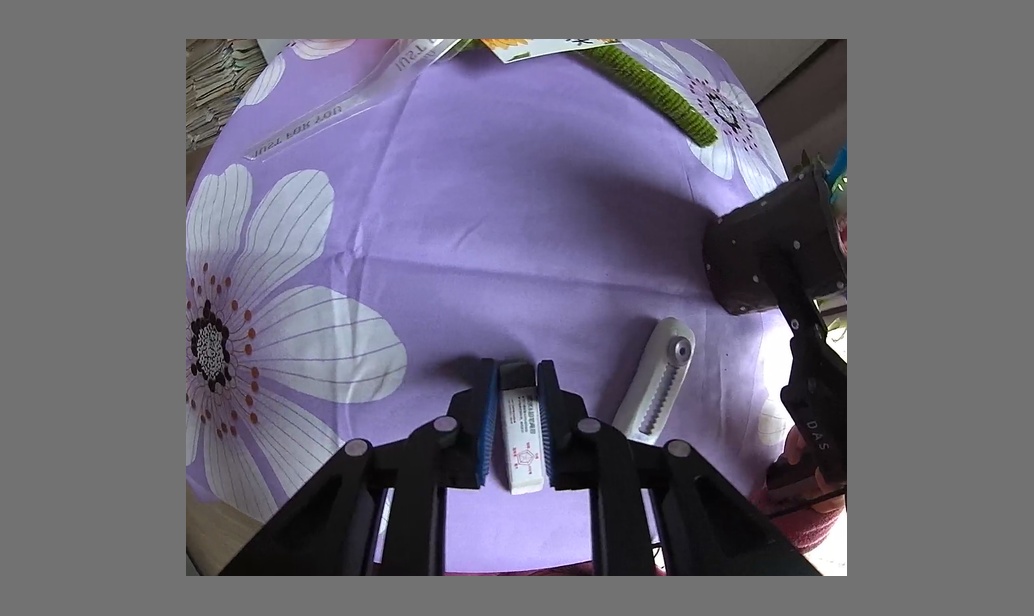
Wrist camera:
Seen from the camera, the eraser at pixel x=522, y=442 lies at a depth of 117 millimeters.
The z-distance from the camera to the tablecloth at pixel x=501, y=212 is 139 millimeters.
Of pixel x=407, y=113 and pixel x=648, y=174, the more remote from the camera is pixel x=648, y=174.
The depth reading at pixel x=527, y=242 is 139 millimeters.
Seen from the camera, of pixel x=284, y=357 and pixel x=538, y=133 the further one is pixel x=538, y=133.
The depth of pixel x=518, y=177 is 144 millimeters.
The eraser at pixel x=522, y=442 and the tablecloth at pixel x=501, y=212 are 107 millimeters apart.
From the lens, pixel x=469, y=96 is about 148 millimeters away.
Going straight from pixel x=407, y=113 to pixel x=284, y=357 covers 152 millimeters.
